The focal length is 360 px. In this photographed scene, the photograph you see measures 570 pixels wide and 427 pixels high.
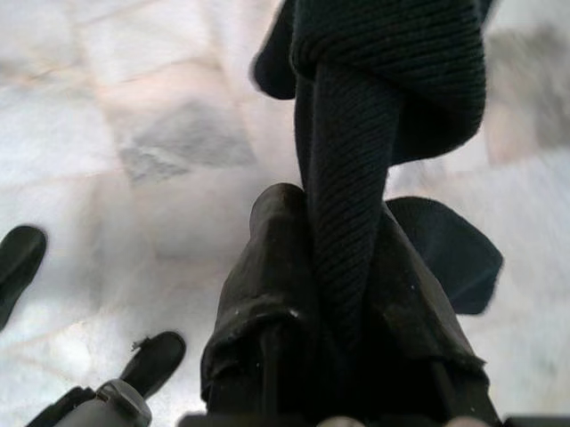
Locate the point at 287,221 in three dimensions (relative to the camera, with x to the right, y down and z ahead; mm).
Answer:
(0, 2, 67)

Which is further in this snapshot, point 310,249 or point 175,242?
point 175,242

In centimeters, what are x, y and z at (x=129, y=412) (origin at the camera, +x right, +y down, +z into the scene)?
(-14.0, 18.2, 32.5)

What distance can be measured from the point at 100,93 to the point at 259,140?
12.45 inches

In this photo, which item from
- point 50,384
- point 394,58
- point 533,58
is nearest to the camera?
point 394,58

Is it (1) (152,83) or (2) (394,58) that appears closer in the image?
(2) (394,58)

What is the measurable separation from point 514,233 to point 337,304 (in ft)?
2.92

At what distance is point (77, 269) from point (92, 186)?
15.0 centimetres

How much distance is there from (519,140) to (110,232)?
2.982ft

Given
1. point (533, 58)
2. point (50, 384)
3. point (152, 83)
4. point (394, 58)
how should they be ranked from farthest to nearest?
point (533, 58)
point (152, 83)
point (50, 384)
point (394, 58)

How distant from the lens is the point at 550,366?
0.75m

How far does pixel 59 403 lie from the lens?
299mm

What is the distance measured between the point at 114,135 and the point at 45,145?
0.12 meters

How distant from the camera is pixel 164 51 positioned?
72.1 centimetres

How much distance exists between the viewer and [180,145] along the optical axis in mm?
692

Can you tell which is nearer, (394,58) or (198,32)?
(394,58)

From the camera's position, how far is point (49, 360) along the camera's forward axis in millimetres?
592

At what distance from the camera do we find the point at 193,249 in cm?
66.1

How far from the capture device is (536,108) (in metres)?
0.86

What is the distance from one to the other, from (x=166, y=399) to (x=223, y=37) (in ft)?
2.29

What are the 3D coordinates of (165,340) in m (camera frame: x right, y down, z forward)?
(-0.201, 0.218, 0.605)

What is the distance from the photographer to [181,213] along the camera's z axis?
2.198 ft

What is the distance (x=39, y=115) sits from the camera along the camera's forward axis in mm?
667
